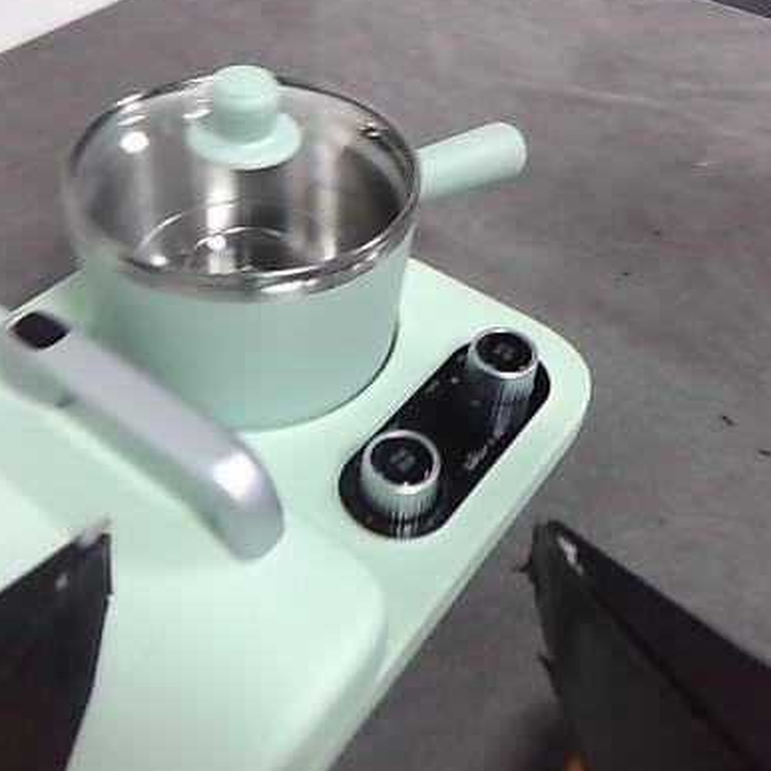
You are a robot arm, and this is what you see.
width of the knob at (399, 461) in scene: 3.2 cm
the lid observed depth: 38.3 cm
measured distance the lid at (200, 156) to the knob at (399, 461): 15.4 cm
